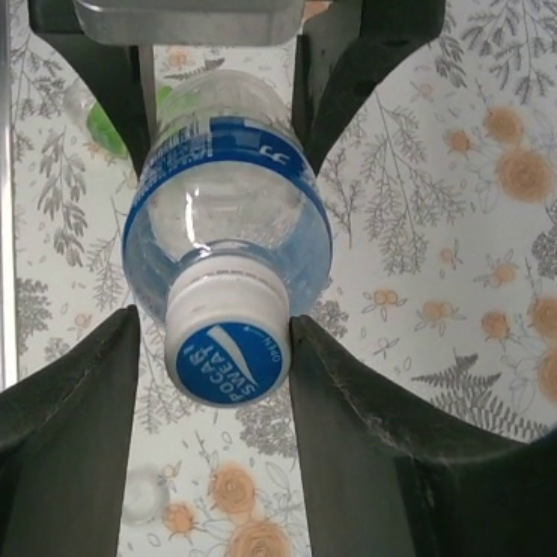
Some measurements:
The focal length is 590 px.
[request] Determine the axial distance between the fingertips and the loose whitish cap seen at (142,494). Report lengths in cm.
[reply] 4.4 cm.
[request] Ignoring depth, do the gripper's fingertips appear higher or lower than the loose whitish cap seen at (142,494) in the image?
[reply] Higher.
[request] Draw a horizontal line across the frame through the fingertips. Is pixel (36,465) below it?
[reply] Yes.
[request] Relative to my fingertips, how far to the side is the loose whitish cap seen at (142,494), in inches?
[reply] Left: 1.9 in.
